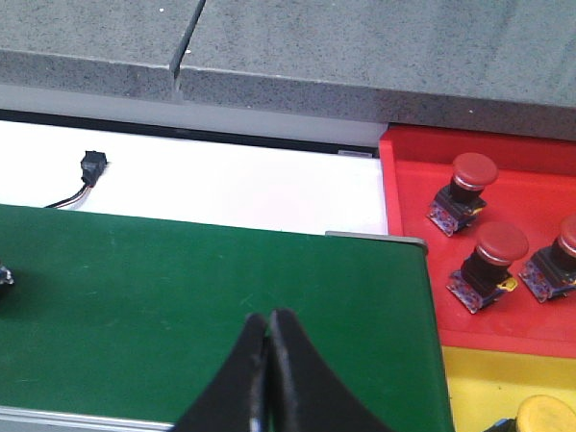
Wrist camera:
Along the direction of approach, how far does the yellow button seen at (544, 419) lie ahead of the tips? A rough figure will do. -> Ignoring sideways offset, the yellow button seen at (544, 419) is ahead of the fingertips along the gripper's axis by 12 cm.
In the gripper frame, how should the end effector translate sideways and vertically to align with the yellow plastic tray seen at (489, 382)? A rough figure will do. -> The alignment correction needed for the yellow plastic tray seen at (489, 382) in the tool frame is 17 cm right and 17 cm down.
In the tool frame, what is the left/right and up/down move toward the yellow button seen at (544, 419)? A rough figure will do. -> In the end effector's frame, pointing the fingers straight at the yellow button seen at (544, 419) calls for a shift of 16 cm right and 13 cm down.
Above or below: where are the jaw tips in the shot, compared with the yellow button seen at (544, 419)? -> The jaw tips appear above the yellow button seen at (544, 419) in the shot.
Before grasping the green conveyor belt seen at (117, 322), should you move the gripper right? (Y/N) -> N
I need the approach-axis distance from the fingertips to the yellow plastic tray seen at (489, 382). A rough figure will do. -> Measured along the approach axis, the fingertips are short of the yellow plastic tray seen at (489, 382) by 20 cm.
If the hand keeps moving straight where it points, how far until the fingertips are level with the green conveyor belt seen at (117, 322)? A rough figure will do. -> Ignoring sideways offset, the green conveyor belt seen at (117, 322) is ahead of the fingertips along the gripper's axis by 17 cm.
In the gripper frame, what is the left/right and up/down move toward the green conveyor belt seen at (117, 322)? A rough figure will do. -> To center the green conveyor belt seen at (117, 322) on the tool axis, the gripper moves 10 cm left and 10 cm down.
